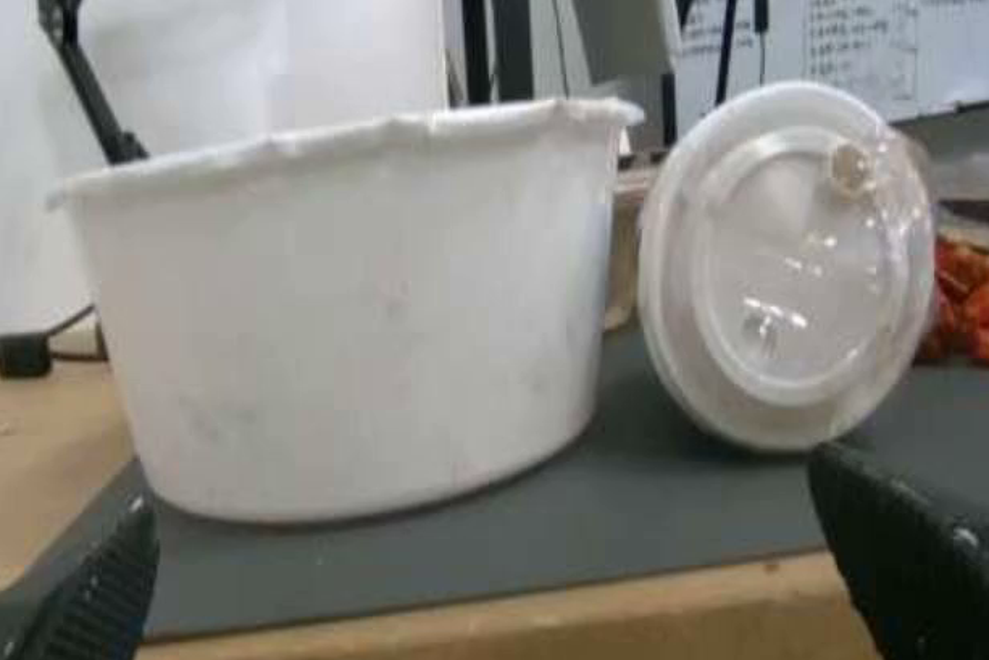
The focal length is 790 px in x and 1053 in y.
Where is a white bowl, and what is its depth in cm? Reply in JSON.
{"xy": [355, 312], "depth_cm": 22.8}
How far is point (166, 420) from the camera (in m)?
0.258
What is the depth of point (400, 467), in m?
0.244
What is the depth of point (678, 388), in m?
0.250
